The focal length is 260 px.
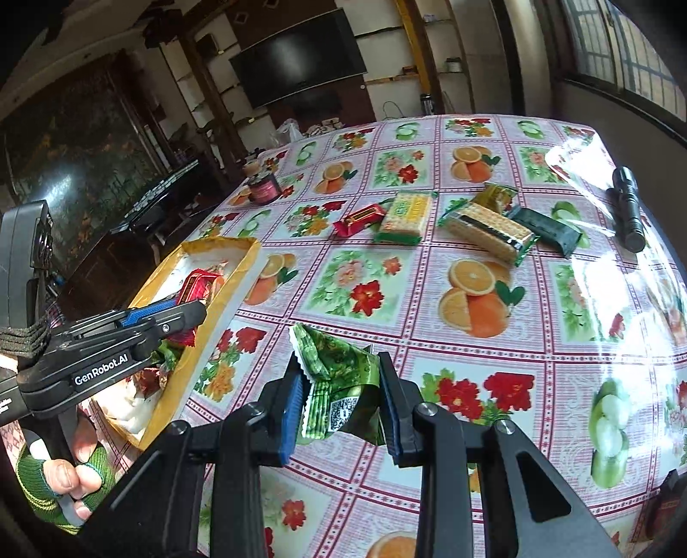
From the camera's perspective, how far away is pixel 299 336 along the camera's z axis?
0.316 feet

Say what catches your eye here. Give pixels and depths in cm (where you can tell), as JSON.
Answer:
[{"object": "green snack packet", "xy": [339, 386], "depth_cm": 9.2}, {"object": "flashlight", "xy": [629, 208]}]

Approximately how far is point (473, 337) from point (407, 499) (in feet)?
0.429

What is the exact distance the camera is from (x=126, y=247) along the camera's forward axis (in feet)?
7.091

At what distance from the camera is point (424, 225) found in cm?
27.5

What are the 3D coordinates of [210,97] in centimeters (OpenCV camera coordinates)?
(-142.5, -211.1, 205.9)

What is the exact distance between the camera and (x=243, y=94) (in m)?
2.060

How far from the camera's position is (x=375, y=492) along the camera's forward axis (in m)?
0.133

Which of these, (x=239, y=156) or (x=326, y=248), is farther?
(x=239, y=156)

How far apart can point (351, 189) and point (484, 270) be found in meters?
0.264

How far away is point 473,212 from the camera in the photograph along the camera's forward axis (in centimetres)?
25.8

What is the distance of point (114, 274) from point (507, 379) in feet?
10.359

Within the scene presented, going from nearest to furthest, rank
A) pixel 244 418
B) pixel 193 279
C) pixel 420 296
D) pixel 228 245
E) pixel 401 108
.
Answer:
pixel 244 418 < pixel 193 279 < pixel 420 296 < pixel 228 245 < pixel 401 108

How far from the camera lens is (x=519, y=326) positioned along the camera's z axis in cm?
17.8

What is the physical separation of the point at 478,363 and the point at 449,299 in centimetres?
6.6

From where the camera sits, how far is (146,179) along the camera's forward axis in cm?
236.4

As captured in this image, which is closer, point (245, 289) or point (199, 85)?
point (245, 289)

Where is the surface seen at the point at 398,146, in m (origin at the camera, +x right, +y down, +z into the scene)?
(0.102, -0.256, 0.413)
